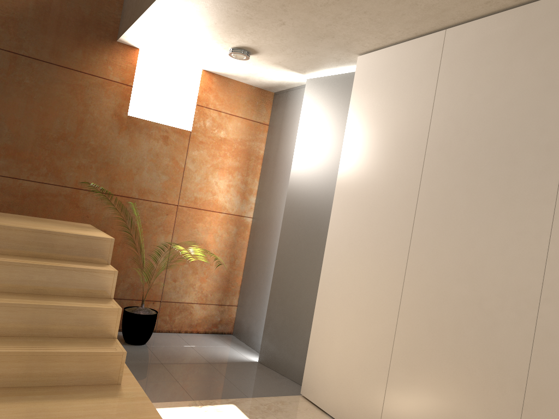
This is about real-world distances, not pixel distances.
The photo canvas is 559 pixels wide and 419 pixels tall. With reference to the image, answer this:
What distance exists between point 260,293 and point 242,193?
1.02 metres

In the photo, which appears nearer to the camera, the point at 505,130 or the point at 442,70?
the point at 505,130

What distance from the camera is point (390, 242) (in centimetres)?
295

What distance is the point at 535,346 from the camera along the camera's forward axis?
2104 millimetres

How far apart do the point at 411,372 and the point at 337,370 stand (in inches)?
25.3

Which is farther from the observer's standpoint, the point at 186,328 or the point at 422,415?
the point at 186,328

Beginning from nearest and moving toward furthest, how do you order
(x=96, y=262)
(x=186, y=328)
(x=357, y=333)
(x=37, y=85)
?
(x=357, y=333) → (x=96, y=262) → (x=37, y=85) → (x=186, y=328)

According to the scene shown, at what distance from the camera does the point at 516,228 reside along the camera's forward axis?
7.43 feet

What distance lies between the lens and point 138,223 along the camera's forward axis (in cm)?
439

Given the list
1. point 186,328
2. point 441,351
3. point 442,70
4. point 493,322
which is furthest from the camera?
point 186,328

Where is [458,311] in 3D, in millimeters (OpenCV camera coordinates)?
(909, 520, 2460)

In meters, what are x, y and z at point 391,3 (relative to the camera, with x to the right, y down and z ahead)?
(0.61, -1.14, 2.67)

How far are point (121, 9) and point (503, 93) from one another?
10.7 ft

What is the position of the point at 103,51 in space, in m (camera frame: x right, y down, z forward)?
(-1.50, -1.36, 4.14)

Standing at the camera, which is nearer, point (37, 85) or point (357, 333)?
point (357, 333)

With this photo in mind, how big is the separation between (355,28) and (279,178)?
1852mm

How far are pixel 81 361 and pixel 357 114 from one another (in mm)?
2333

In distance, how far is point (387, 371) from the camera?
280 cm

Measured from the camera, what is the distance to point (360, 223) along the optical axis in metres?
3.21

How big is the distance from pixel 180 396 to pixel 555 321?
2260 mm

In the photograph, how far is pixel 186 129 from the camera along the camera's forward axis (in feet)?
15.5

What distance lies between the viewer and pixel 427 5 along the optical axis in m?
2.62

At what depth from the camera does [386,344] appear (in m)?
2.84
